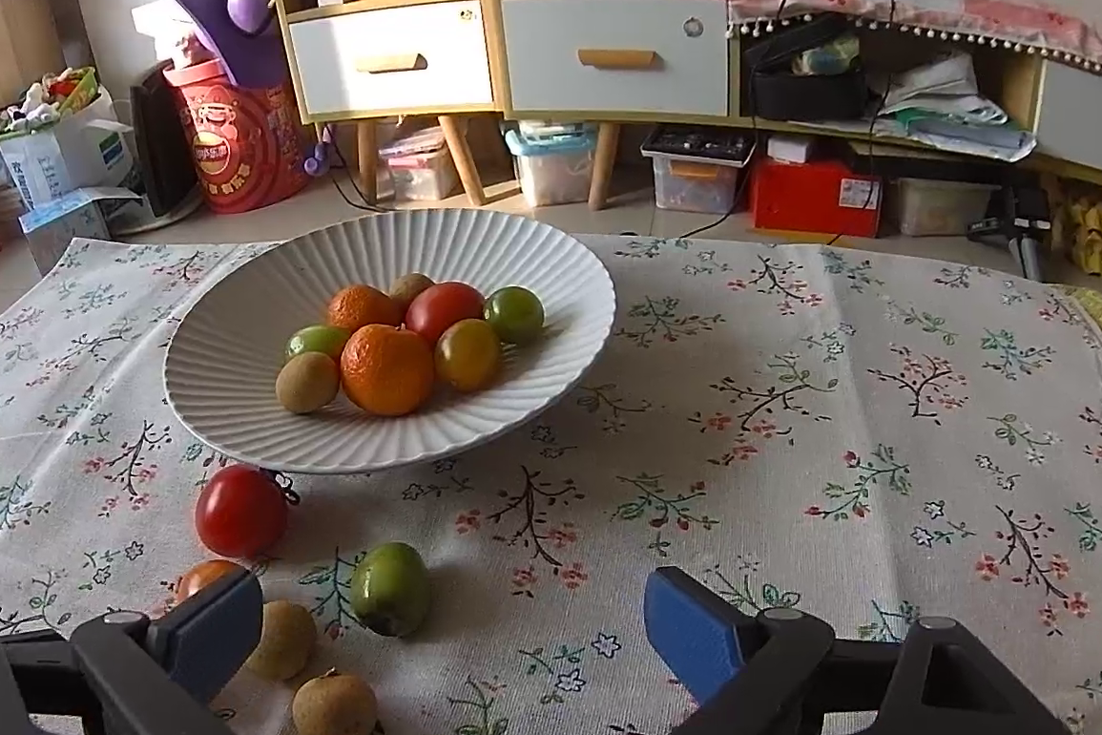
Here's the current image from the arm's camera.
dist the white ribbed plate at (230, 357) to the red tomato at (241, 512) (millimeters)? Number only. 99
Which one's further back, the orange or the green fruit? orange
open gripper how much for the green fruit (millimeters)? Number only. 27
